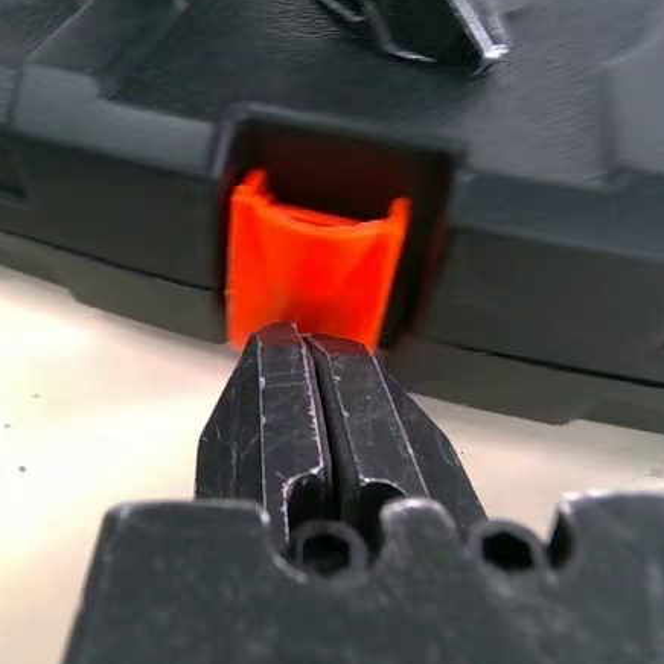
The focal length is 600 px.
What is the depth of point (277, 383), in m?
0.075
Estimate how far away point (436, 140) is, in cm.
9.0
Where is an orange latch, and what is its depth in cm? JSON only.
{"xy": [316, 270], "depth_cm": 9.6}
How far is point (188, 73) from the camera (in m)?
0.099
